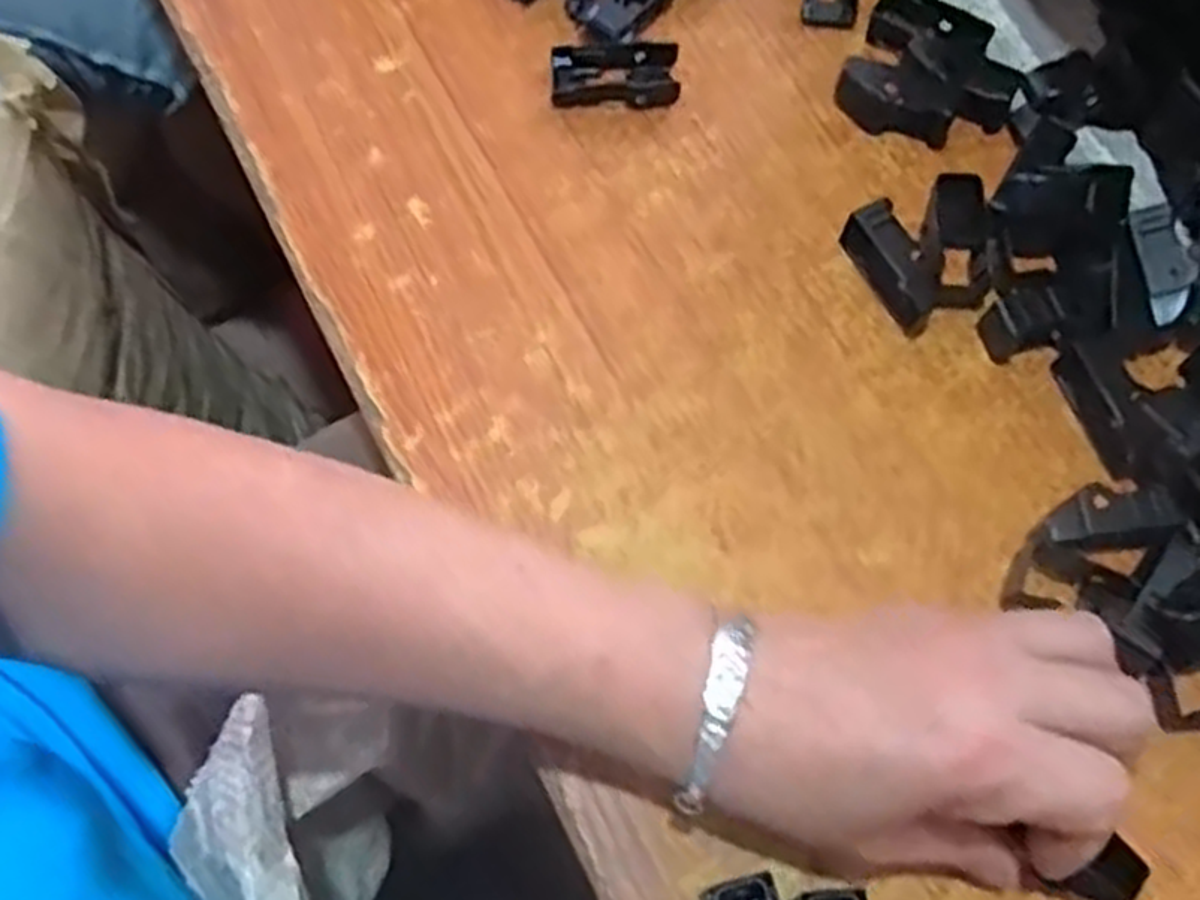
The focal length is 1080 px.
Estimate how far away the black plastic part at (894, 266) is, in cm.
42.2
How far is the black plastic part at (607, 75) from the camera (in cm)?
45.9
